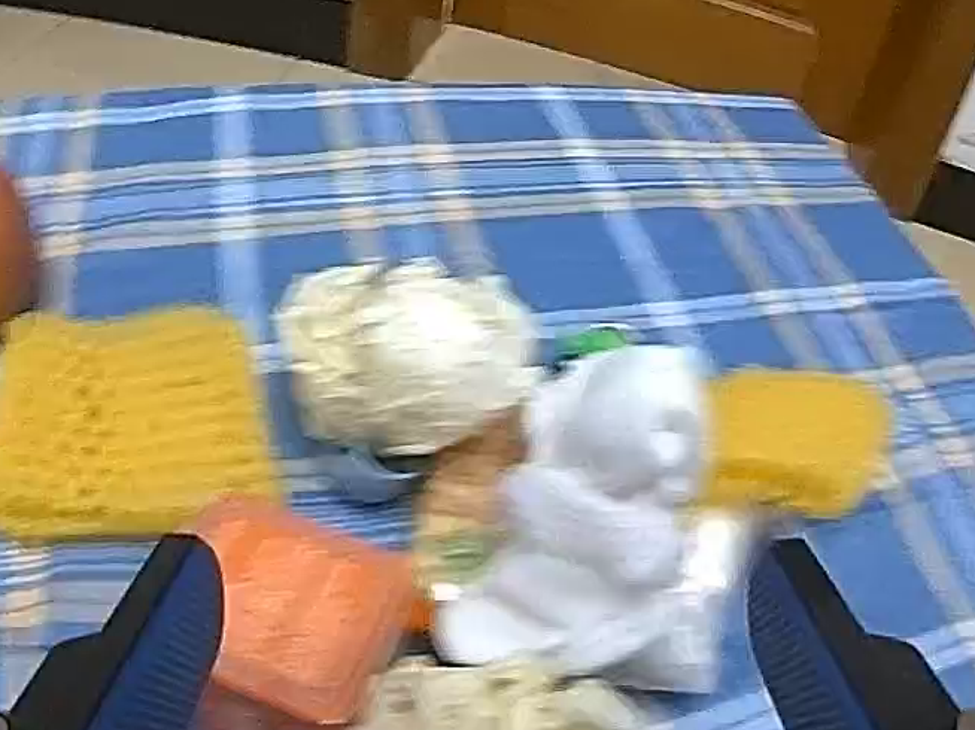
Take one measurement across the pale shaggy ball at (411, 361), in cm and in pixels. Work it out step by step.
Real span: about 6.3 cm
Endpoints: (288, 367), (539, 355)
Apparent span = sqrt((539 - 288)^2 + (367 - 355)^2) = 251 px
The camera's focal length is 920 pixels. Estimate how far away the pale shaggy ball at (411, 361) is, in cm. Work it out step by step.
Distance = focal length * real span / apparent span = 920 * 6.3 / 251 = 23.1 cm
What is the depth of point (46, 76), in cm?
140.2
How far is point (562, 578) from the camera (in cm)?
19.5
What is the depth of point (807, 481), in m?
0.207
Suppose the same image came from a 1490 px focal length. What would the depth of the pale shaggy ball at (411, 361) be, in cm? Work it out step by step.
Distance = focal length * real span / apparent span = 1490 * 6.3 / 251 = 37.4 cm
